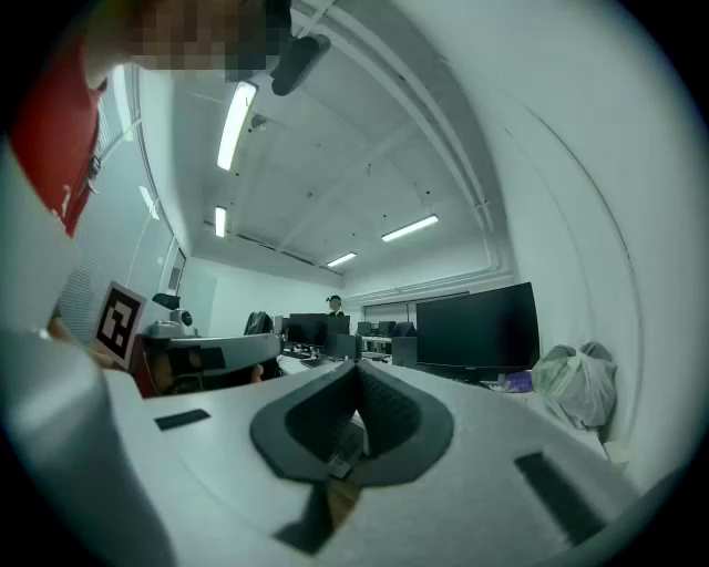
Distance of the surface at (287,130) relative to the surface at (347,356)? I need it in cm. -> 308.5 centimeters
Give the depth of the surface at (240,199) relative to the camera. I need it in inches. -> 125.0 inches
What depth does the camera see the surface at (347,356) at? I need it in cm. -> 150.5 centimeters
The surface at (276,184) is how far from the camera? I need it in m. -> 2.864 meters
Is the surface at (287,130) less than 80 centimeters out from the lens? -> No
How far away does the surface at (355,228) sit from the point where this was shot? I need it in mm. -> 4218 millimeters
